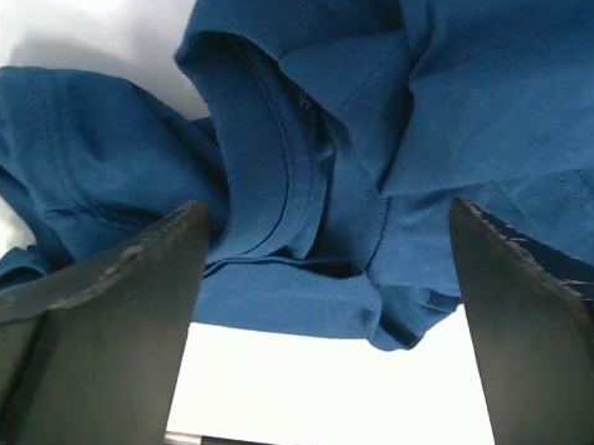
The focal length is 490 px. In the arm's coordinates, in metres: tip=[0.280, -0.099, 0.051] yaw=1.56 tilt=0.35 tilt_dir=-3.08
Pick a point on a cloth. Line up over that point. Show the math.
Cloth: pixel (488, 27)
Spot straight below the gripper: (328, 186)
Gap right in the image: about 0.044 m
Gap up in the image: about 0.053 m
Image right, in the arm's axes = (cos(yaw), sin(yaw)) = (cos(1.56), sin(1.56)) = (0.011, 1.000)
Image up, in the arm's axes = (-sin(yaw), cos(yaw)) = (-1.000, 0.011)
Move = gap right * image right + gap up * image up = 0.044 * (0.011, 1.000) + 0.053 * (-1.000, 0.011) = (-0.053, 0.045) m
Goal = tip + move = (0.280, -0.099) + (-0.053, 0.045) = (0.227, -0.054) m
Length of the move = sqrt((-0.053)^2 + 0.045^2) = 0.070 m
Lined up before moving (within 0.02 m)? 0.070 >= 0.02, so no
